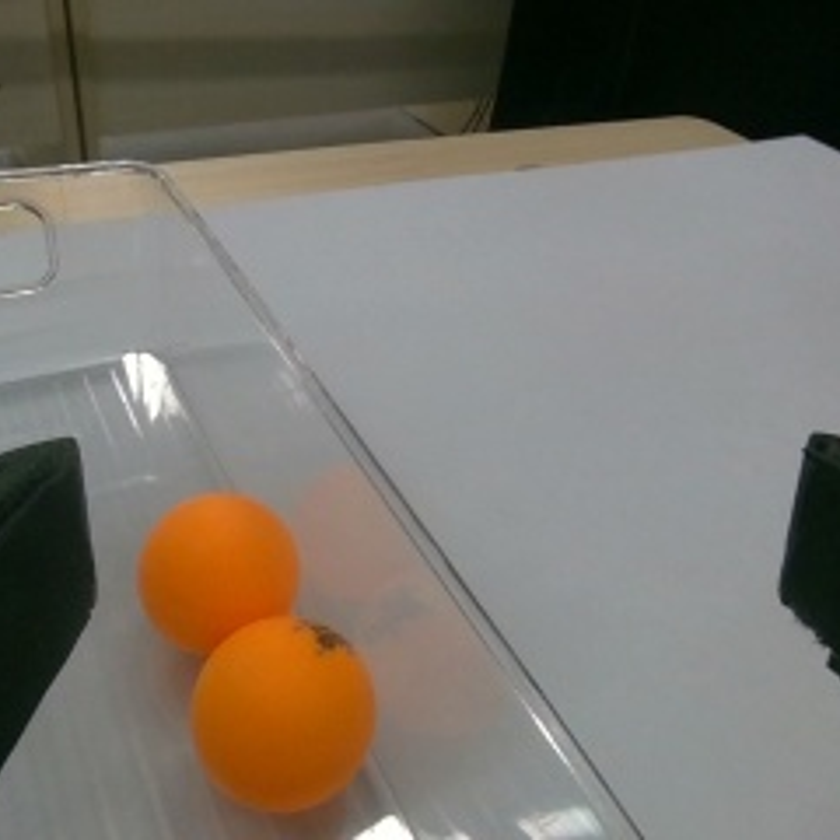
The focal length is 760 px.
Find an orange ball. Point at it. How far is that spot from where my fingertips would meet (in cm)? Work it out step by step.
Where the fingertips would meet: at (425, 470), depth ≈ 11.4 cm
Orange ball: at (218, 561), depth ≈ 18.1 cm
Forward = object depth − fingertip depth = 18.1 − 11.4 = 6.7 cm
Right of the fingertips ≈ -4.3 cm
Down from the fingertips ≈ 2.6 cm
Total distance = √(forward² + right² + down²) = √(6.7² + (-4.3)² + 2.6²) = 8.4 cm
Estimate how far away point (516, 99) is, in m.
1.442
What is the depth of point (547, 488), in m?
0.270
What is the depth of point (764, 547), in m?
0.262
